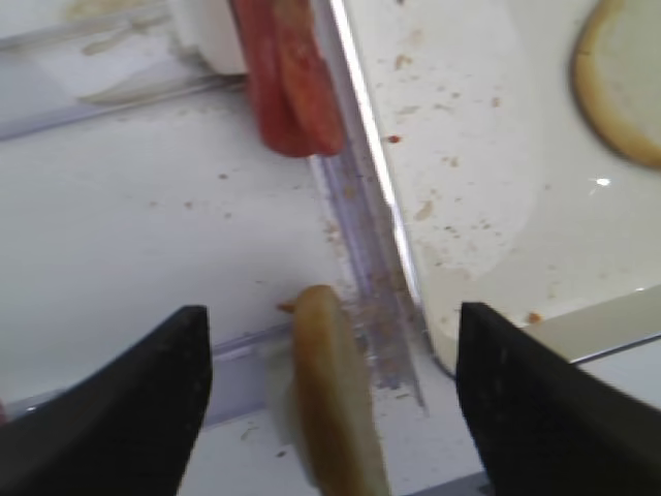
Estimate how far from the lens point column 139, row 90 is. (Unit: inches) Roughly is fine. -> Estimated at 8 in.
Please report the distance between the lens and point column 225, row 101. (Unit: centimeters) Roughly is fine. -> It's roughly 20 cm from the lens.
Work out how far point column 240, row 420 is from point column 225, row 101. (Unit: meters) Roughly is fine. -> About 0.14 m, straight-line.
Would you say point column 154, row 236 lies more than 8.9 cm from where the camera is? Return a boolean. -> True
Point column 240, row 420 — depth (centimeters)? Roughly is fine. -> I'd say 23 cm.
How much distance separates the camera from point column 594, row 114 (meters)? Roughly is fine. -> The camera is 0.22 m from point column 594, row 114.
